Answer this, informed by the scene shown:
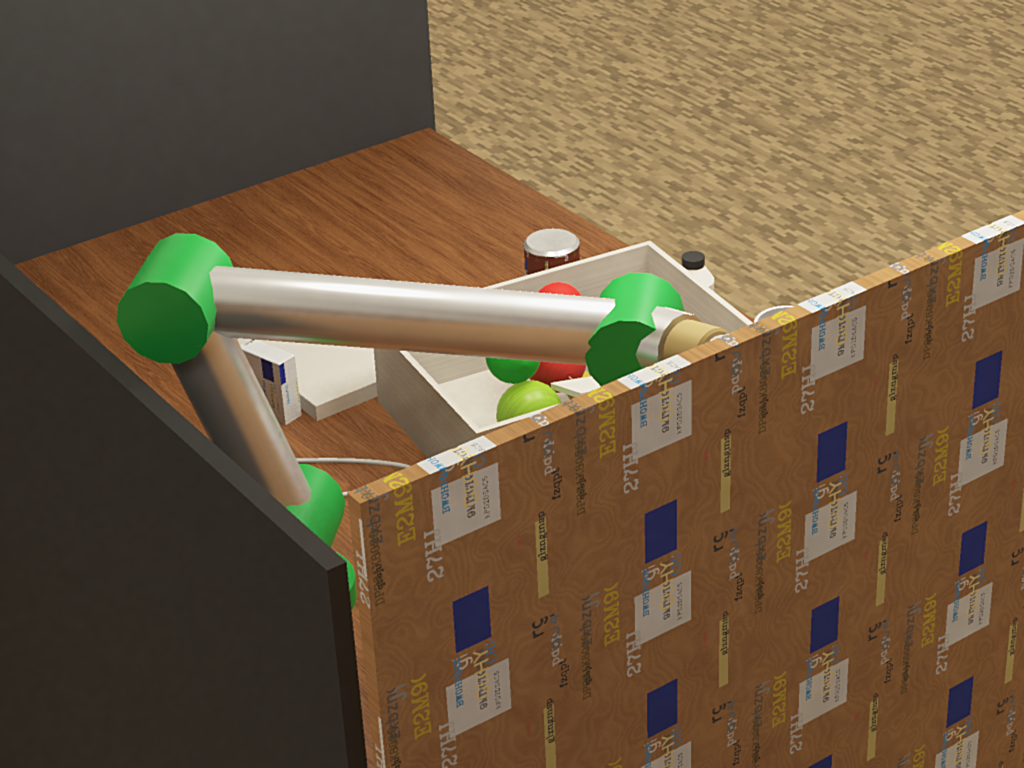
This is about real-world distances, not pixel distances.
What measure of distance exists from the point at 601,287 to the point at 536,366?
0.853ft

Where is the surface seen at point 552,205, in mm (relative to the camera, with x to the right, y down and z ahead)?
(60, -264, 3201)

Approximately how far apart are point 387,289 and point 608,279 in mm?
644

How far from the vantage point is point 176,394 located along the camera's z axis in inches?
109.87

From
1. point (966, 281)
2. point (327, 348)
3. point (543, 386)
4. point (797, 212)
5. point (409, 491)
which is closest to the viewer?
point (409, 491)

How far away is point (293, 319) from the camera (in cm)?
220.9

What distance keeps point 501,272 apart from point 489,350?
778 mm

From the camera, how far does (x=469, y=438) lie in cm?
248.7

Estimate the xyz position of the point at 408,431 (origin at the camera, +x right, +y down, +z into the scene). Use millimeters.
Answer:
(-128, 59, 2678)

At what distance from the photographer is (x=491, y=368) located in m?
2.603

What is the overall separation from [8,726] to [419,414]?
0.850 metres

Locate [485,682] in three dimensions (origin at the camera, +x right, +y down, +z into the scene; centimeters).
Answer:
(-2.4, 26.8, 194.4)

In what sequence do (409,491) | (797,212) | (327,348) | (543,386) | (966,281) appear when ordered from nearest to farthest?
(409,491) < (966,281) < (543,386) < (327,348) < (797,212)

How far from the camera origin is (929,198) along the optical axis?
4667mm

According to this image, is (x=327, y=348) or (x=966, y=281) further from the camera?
(x=327, y=348)

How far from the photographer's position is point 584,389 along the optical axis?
260.4cm

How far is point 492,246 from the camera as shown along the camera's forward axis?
3.099m

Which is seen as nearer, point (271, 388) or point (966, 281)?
point (966, 281)

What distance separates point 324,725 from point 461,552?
0.854ft

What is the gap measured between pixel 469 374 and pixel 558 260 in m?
0.197

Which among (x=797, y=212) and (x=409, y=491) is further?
(x=797, y=212)

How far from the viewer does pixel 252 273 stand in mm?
2214

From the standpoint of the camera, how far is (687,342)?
2225 mm
